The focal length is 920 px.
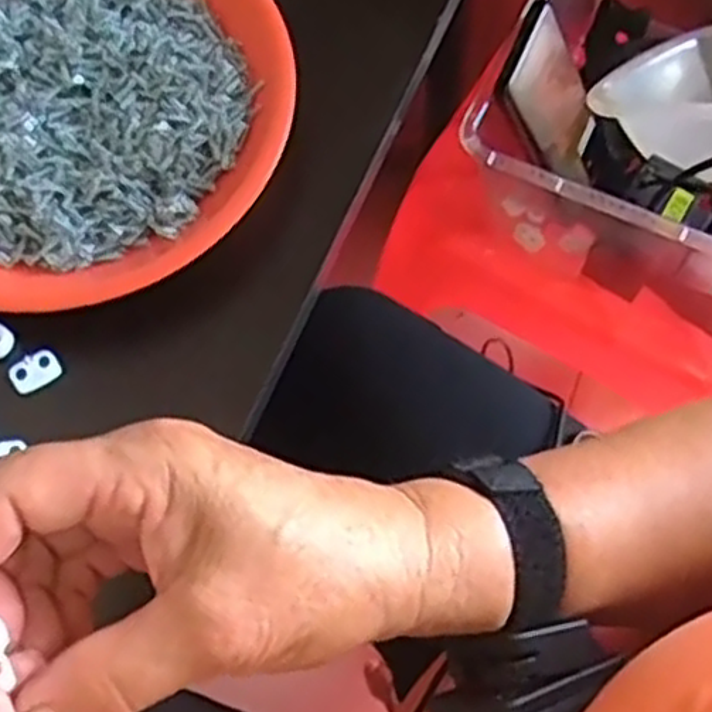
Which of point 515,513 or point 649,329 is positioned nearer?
point 515,513

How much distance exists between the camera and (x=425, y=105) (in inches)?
37.74

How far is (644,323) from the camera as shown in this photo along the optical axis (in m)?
0.677

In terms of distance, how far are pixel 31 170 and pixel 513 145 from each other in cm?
32.9

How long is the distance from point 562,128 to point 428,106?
0.336 metres

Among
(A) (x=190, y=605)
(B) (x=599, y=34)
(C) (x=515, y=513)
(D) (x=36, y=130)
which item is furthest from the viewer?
(B) (x=599, y=34)

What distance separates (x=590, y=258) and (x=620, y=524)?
0.415 meters

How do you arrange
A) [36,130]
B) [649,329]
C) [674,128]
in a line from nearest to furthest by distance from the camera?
[36,130], [674,128], [649,329]

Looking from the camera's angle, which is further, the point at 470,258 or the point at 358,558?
the point at 470,258

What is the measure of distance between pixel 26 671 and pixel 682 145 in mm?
518

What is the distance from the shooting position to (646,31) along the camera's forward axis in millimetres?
763

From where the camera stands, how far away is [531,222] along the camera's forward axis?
2.285 ft

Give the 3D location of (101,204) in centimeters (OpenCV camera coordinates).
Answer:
(-10.6, -6.3, 38.4)

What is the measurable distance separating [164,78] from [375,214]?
70.8 cm

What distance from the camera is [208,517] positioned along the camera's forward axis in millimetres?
245

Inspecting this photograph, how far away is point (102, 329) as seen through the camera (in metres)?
0.402

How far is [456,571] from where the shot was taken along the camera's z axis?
0.272 meters

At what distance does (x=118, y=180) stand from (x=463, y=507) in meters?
0.204

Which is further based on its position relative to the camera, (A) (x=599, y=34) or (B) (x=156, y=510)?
(A) (x=599, y=34)

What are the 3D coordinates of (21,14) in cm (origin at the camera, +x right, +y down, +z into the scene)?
(-14.6, -14.9, 40.5)

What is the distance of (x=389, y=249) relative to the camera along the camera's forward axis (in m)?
0.748

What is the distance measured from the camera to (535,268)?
2.282 feet

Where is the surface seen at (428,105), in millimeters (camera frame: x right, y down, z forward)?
(75, -259, 960)
